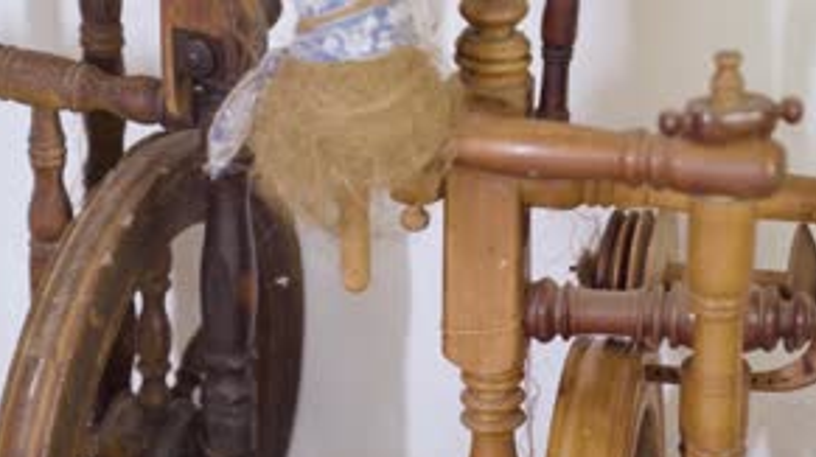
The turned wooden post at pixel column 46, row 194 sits 246.8 centimeters from the camera.
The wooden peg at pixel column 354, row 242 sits 212.9 centimeters from the camera.
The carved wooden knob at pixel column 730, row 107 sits 197.2 centimeters from the camera.
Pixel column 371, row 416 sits 279.5 centimeters from the camera.
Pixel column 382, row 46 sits 206.1 centimeters from the camera.
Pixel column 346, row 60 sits 206.1 centimeters from the camera.
